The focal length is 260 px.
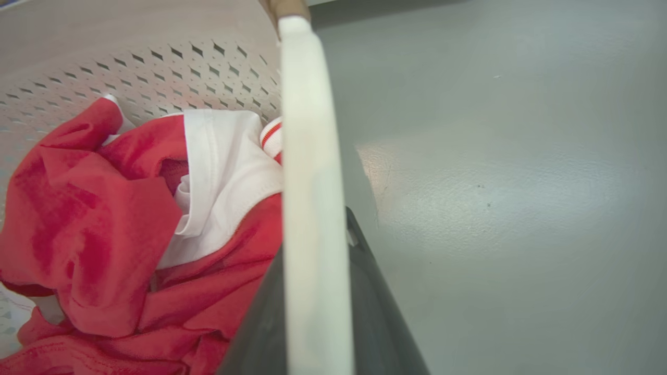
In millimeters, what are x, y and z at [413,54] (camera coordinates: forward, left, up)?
(203, -64, 122)

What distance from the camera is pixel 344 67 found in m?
0.216

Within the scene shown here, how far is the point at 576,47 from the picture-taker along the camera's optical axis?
0.565 ft

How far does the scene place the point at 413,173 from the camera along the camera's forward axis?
202 millimetres

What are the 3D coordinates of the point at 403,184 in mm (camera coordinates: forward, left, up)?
(203, -55, 19)

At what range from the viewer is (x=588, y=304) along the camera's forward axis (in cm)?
16.9

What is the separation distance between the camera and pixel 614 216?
165 millimetres

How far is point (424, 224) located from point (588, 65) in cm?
15.8

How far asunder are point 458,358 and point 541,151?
160 millimetres

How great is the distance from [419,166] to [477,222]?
0.059 metres

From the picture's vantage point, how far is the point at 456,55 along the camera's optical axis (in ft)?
0.636

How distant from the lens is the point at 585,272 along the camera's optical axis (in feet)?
0.557

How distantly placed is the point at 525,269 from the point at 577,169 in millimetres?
77

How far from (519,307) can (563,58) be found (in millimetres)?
180

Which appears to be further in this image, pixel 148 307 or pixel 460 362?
pixel 460 362

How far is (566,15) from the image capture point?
0.174 m

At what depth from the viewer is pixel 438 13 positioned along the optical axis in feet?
0.648

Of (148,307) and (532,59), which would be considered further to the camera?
(532,59)

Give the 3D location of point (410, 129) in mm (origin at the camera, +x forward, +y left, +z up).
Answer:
(203, -61, 62)

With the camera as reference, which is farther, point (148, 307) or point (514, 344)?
point (514, 344)

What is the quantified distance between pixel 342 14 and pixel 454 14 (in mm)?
91
